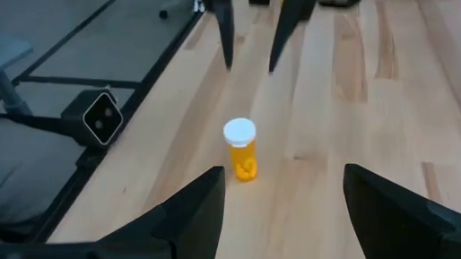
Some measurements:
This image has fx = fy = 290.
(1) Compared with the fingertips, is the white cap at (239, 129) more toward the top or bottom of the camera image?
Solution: Top.
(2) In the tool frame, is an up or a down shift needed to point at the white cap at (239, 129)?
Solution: Down.
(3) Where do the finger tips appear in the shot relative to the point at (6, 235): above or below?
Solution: Above.
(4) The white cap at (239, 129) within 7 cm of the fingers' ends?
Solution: No.
